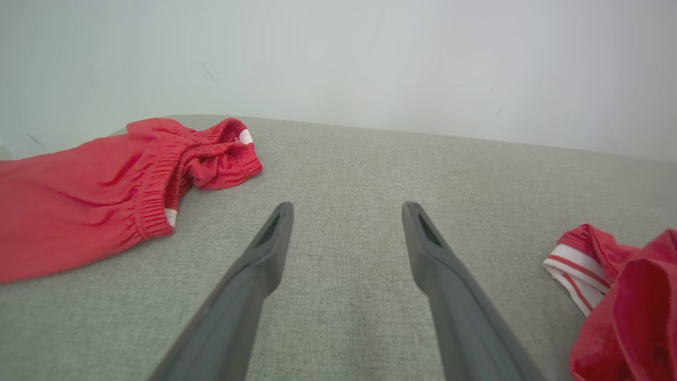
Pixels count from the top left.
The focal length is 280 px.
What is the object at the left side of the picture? It is a piece of red fabric that looks like a garment with gathered elastic.
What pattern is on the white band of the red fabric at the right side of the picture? Stripes
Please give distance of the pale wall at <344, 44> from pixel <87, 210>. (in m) 0.428
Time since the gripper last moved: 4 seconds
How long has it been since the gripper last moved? It has been 4 seconds since the gripper last moved.
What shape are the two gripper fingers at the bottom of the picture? Long and narrow, with tapered tips
